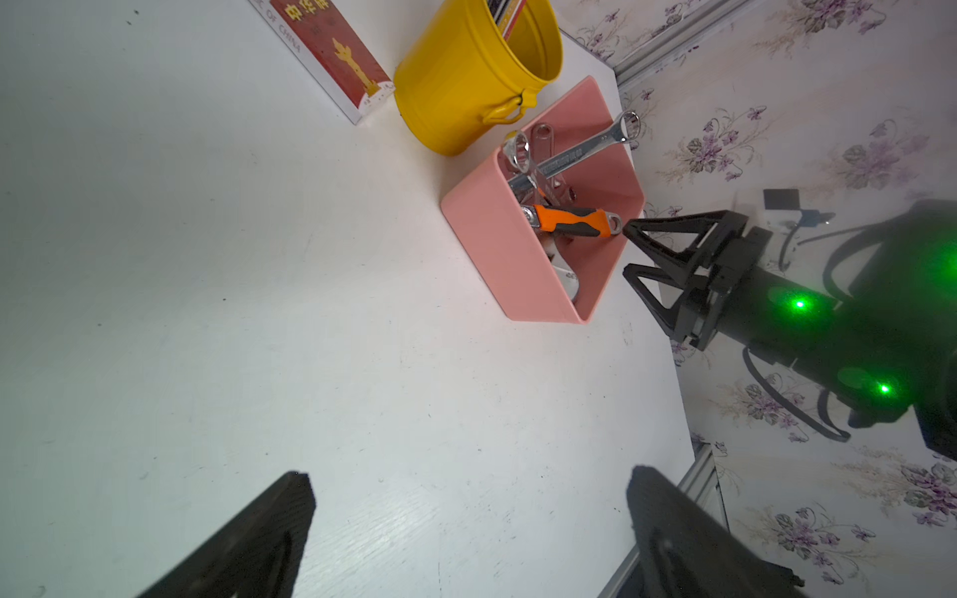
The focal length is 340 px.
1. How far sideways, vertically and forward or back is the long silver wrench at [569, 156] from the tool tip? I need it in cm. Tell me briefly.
About 11 cm right, 5 cm up and 33 cm forward.
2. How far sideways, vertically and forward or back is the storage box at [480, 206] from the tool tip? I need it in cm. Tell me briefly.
About 0 cm right, 2 cm up and 22 cm forward.
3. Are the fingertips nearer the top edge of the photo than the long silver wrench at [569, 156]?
No.
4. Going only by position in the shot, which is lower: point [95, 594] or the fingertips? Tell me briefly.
In the shot, point [95, 594] appears lower than the fingertips.
